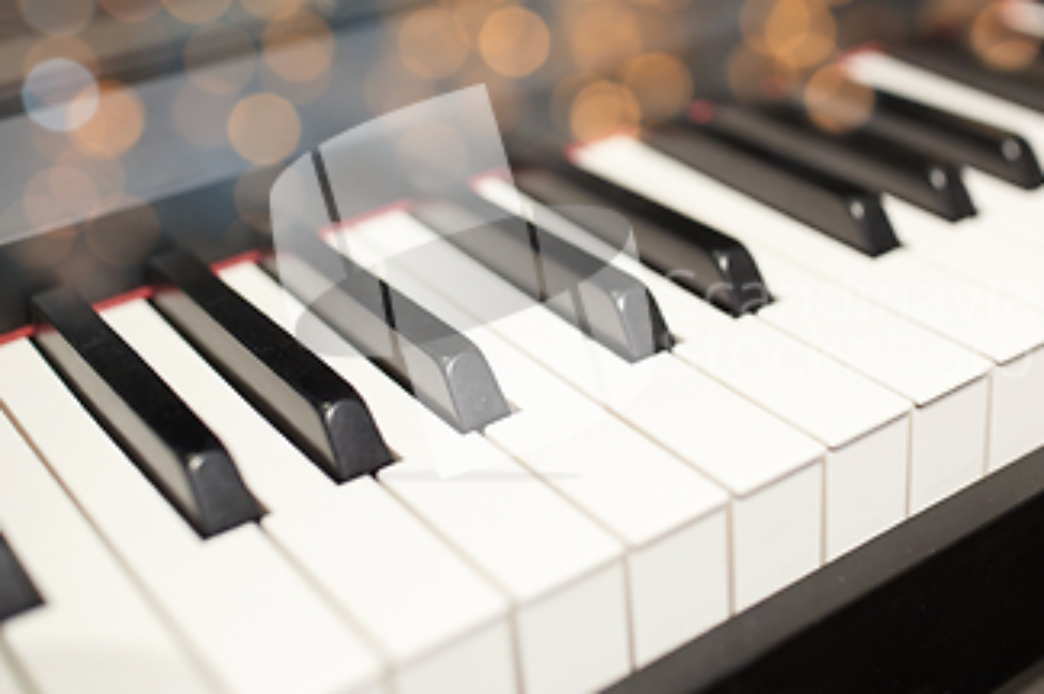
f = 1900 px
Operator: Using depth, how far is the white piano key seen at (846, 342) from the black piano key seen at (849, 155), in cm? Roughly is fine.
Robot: 9 cm
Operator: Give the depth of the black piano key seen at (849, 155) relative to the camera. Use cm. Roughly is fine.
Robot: 51 cm
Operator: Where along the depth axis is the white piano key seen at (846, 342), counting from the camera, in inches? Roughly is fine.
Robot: 17 in
